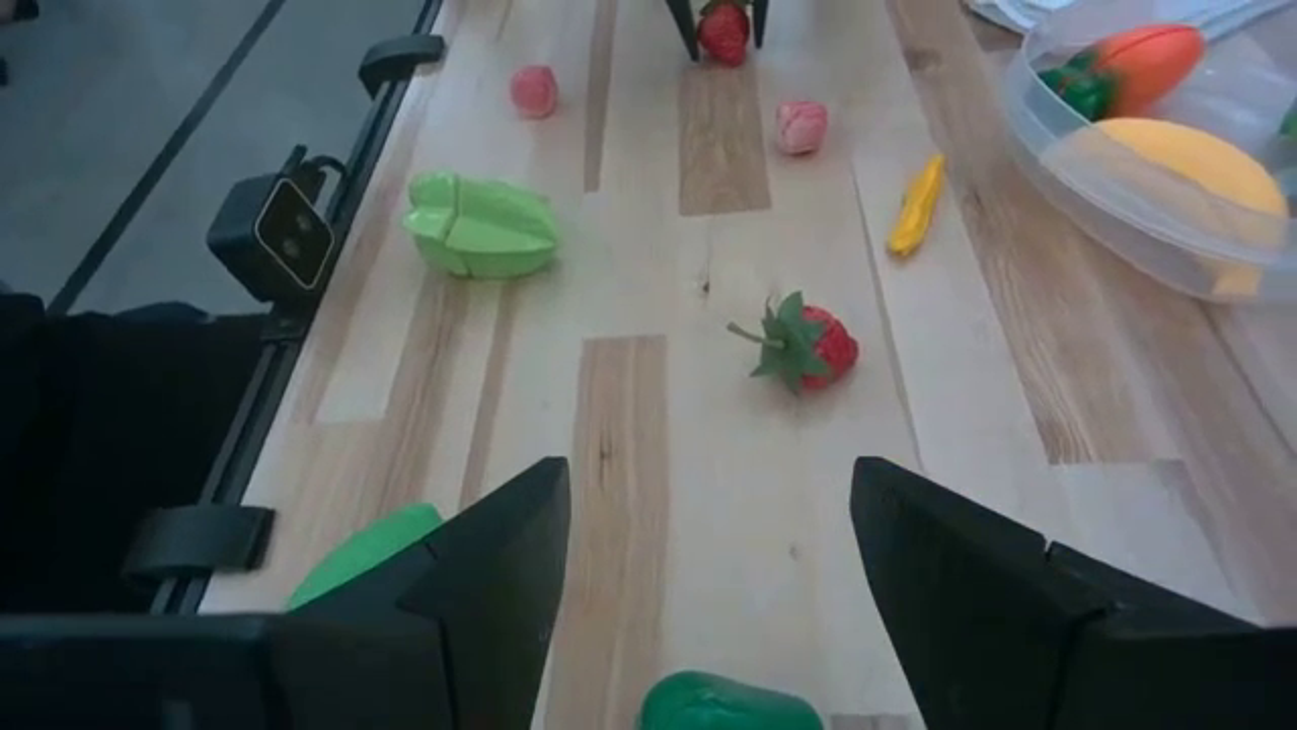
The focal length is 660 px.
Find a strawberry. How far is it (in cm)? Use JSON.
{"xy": [807, 343], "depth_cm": 24.6}
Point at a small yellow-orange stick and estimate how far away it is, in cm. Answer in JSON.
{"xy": [925, 185], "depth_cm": 31.0}
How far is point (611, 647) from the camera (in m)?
0.22
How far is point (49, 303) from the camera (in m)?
1.73
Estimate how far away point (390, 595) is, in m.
0.06
